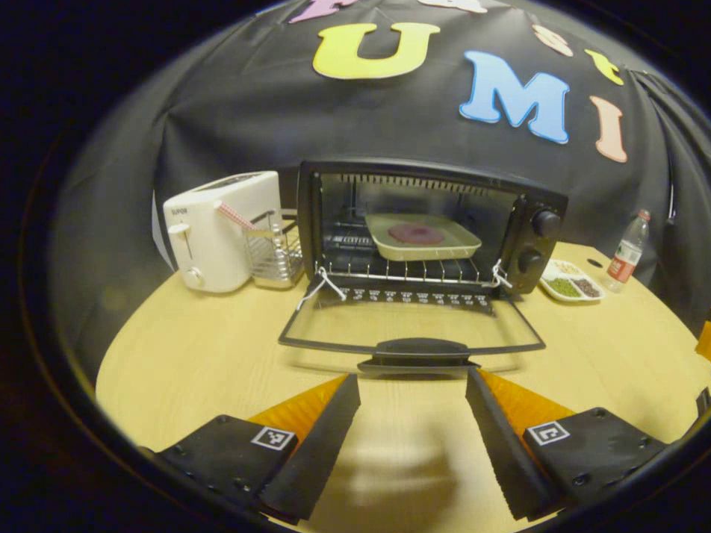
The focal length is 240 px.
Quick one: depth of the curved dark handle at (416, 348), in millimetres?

Its depth is about 210 mm.

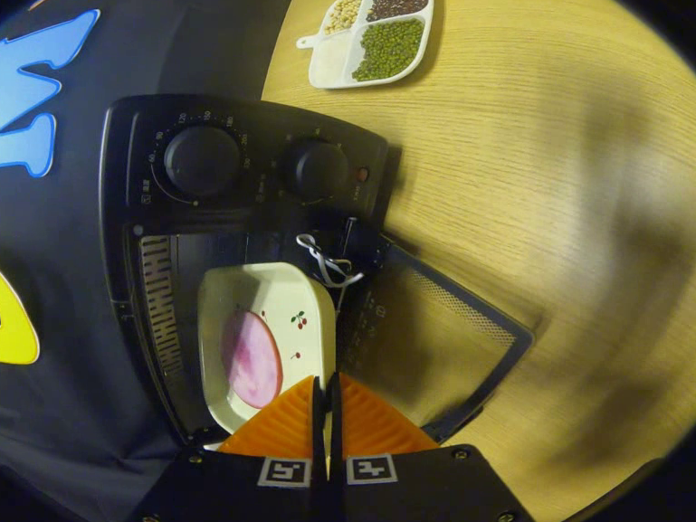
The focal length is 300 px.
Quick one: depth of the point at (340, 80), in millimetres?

Its depth is about 205 mm.

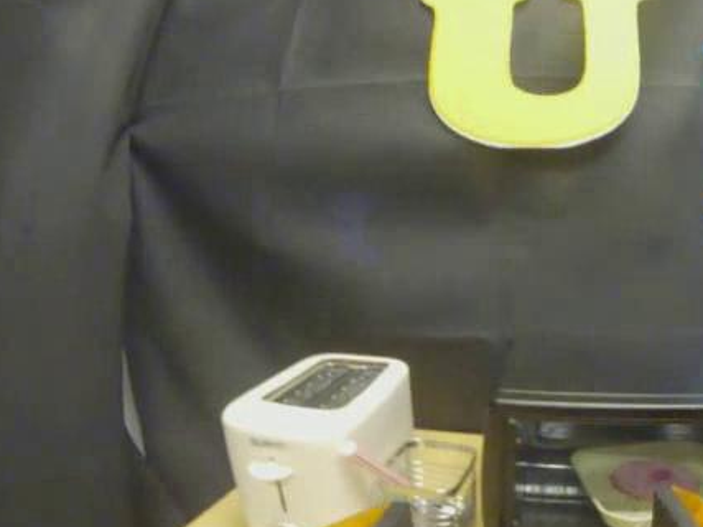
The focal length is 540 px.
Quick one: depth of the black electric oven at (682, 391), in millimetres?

Its depth is about 355 mm.

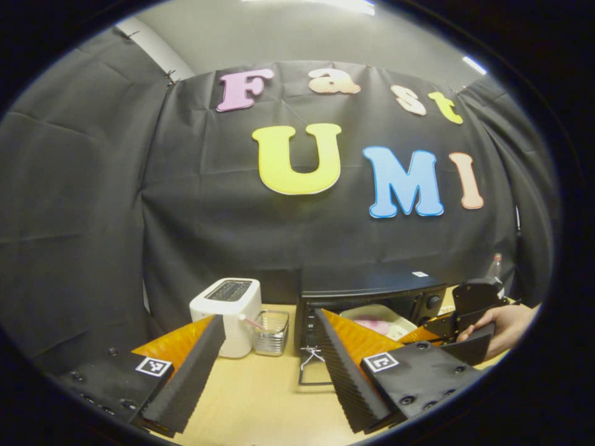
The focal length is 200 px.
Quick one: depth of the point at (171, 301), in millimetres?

Its depth is about 672 mm.

